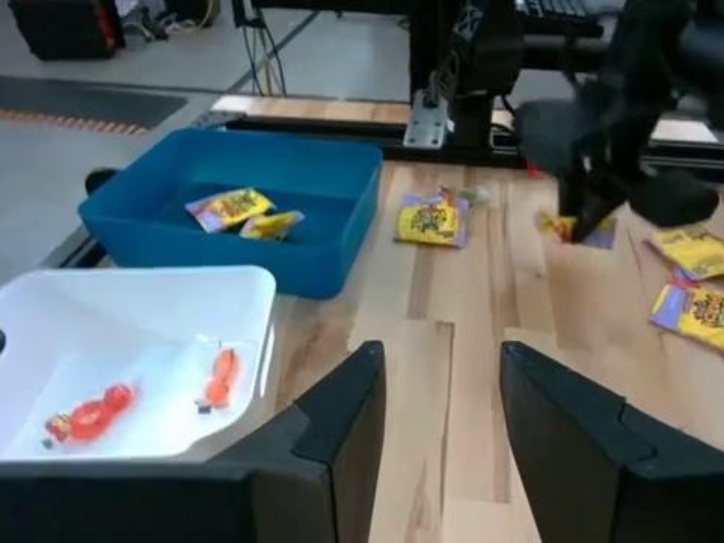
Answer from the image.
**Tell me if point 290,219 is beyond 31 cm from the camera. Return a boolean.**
True

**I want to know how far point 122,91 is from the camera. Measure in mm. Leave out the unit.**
3224

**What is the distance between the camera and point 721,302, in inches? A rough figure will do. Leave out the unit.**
16

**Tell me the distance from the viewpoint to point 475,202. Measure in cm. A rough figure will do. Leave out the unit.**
57

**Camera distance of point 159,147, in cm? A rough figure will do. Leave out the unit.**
56

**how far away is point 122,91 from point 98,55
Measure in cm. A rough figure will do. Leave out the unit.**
61

